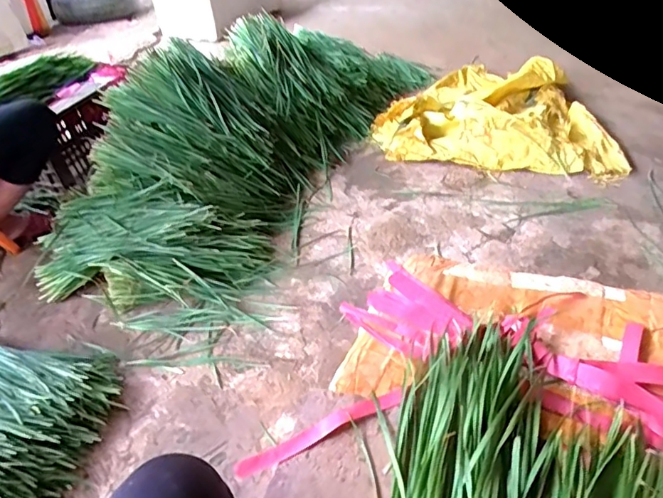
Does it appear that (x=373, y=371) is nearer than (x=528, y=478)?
No

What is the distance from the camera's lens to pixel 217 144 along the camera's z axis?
1.449m

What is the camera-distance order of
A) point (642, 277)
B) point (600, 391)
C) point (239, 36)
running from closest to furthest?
point (600, 391) → point (642, 277) → point (239, 36)

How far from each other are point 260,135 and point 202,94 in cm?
19.4

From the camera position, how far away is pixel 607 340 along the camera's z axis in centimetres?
66.9

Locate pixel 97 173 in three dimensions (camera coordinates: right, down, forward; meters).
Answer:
(-0.623, -0.202, 1.380)

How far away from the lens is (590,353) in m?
0.652

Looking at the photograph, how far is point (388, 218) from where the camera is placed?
142.6cm

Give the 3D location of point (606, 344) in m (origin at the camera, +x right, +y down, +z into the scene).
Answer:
(0.352, 0.123, 0.664)

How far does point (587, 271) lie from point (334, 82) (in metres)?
1.041

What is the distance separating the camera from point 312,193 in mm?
1542

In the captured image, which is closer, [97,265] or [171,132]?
[97,265]

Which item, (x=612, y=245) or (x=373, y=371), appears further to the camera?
(x=612, y=245)

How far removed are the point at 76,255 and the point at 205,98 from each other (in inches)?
21.69

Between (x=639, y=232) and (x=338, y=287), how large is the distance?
0.765m

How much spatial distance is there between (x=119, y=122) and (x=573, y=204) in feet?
4.142

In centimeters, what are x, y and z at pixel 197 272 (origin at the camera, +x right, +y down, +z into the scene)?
(-32.0, 5.7, 123.5)

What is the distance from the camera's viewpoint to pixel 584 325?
27.26 inches

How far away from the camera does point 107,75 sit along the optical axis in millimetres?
1515

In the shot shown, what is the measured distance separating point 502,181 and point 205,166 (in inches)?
33.24

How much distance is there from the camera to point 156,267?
121.3cm

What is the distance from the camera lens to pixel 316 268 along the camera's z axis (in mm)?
1304

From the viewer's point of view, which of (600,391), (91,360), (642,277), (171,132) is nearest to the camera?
(600,391)
